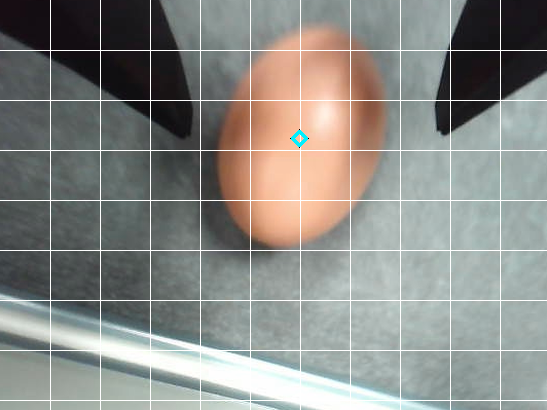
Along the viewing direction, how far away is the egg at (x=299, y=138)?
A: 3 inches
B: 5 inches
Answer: B
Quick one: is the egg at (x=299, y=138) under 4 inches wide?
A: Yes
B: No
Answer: A
